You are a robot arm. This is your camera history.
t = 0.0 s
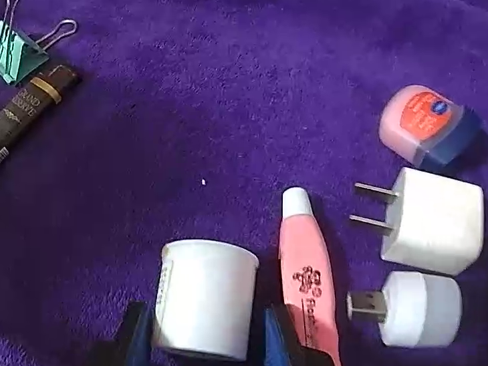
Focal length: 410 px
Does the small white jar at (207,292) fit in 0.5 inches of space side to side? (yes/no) no
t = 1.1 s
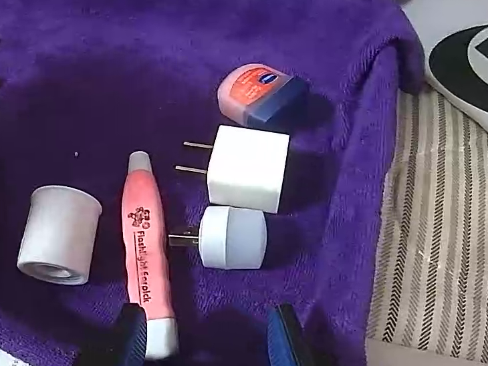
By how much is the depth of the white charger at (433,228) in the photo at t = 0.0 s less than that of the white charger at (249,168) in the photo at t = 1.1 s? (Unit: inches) 1.6
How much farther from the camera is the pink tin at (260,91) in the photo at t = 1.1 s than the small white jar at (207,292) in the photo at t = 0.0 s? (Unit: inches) 2.7
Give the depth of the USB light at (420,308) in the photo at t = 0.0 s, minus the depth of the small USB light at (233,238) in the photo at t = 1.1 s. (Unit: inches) -1.5
